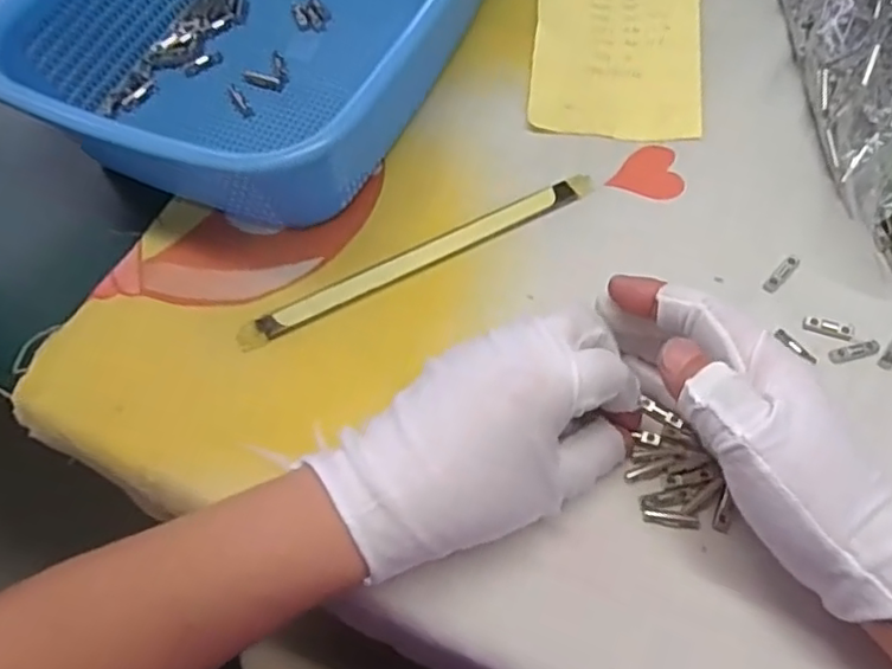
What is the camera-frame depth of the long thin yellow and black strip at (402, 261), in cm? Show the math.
Opposite edges: (252, 335), (590, 183)
Real size across the line of sight: about 19.1 cm
Size in pixels = sqrt((590 - 252)^2 + (335 - 183)^2) = 371 px
Focal length: about 720 px
Distance from the camera = focal length * real size / size in pixels = 720 * 19.1 / 371 = 37.1 cm
